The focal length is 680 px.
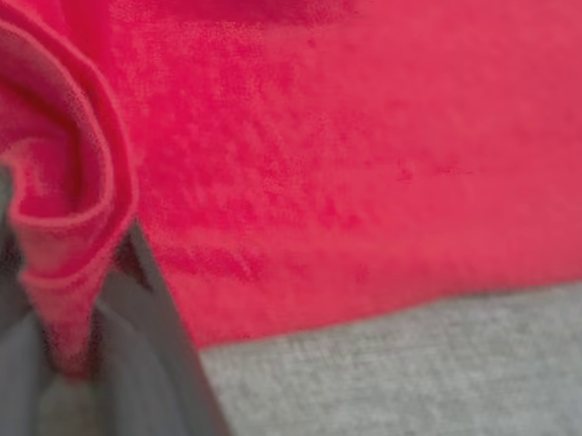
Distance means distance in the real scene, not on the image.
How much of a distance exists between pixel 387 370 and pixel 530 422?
2.3 centimetres

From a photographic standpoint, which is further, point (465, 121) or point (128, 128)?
point (465, 121)

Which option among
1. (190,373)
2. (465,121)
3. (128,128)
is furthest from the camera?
(465,121)

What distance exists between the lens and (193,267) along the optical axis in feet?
0.31

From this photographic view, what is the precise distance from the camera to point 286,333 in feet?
0.33

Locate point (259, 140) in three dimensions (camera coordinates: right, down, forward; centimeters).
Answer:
(-0.5, -1.2, 10.7)

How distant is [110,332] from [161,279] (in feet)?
0.03

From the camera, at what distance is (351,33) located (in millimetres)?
125

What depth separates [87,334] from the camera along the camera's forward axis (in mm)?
78

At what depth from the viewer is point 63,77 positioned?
0.286 feet

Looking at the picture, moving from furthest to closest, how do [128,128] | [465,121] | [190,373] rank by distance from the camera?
[465,121] → [128,128] → [190,373]

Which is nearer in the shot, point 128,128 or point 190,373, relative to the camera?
point 190,373

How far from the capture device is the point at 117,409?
2.72 inches

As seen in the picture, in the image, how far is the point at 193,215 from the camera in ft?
0.32

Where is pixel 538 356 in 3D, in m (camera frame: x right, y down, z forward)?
(0.036, 0.021, 0.120)

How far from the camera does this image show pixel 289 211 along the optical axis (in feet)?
0.34

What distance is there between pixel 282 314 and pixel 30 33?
5.3 centimetres

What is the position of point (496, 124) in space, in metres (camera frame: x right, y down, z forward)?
(0.034, -0.017, 0.132)

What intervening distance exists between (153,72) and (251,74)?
0.02m

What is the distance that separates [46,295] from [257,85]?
52mm

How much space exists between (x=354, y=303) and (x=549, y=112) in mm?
59

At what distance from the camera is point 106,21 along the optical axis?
10.1cm
